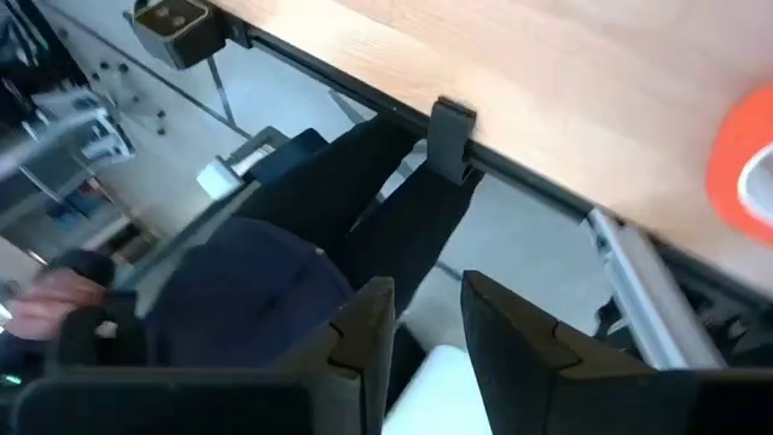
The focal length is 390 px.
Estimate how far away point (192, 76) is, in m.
2.199
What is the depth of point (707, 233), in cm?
18.0
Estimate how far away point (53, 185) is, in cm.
274.3
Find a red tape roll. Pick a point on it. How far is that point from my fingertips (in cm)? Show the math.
Where the fingertips would meet: at (425, 288), depth ~ 10.9 cm
Red tape roll: at (744, 139), depth ~ 12.9 cm
Forward = object depth - fingertip depth = 12.9 - 10.9 = 2.0 cm
Right of the fingertips ~ 10.8 cm
Down from the fingertips ~ -4.6 cm
Total distance = sqrt(forward**2 + right**2 + down**2) = sqrt(2.0**2 + 10.8**2 + (-4.6)**2) = 11.9 cm
